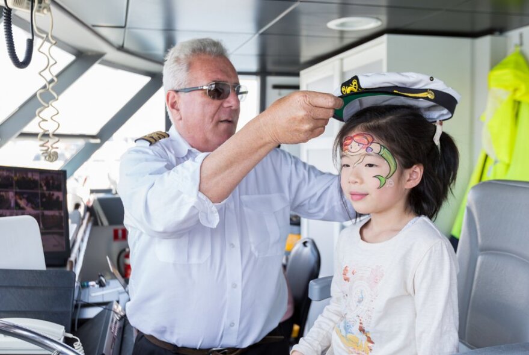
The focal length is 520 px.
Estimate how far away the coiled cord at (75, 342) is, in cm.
154.1
